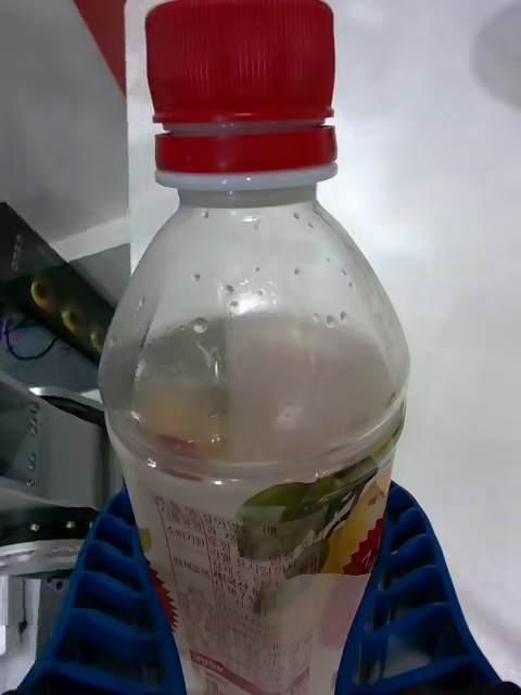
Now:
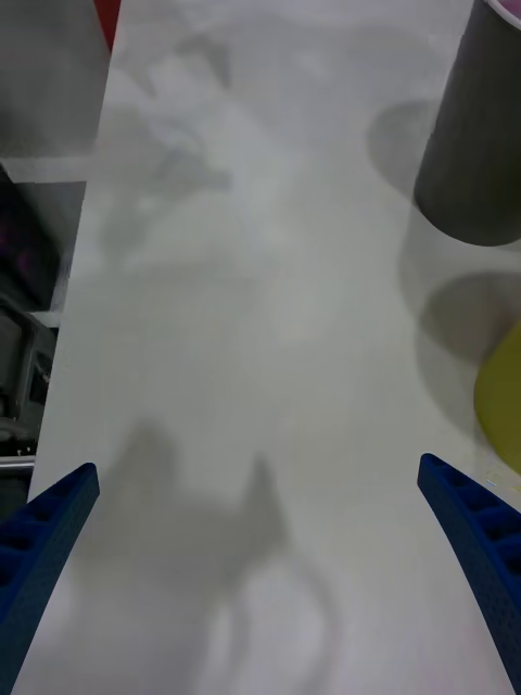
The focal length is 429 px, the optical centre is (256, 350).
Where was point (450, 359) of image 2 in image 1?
out of view
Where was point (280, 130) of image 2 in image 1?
[350, 100]
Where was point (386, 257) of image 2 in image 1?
out of view
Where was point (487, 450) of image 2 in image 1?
out of view
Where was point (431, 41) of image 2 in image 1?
out of view
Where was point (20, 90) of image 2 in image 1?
[53, 169]
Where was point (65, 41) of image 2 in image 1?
[83, 104]
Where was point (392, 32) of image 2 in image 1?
out of view
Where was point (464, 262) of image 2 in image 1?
out of view
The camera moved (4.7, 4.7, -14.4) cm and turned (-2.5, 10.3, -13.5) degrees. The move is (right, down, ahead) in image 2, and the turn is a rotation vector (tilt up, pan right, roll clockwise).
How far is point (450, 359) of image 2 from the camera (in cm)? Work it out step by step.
Match in image 1: out of view, so can't triangulate
Estimated depth ~ 44.7 cm
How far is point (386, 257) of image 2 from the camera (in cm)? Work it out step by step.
Match in image 1: out of view, so can't triangulate
Estimated depth ~ 50.3 cm
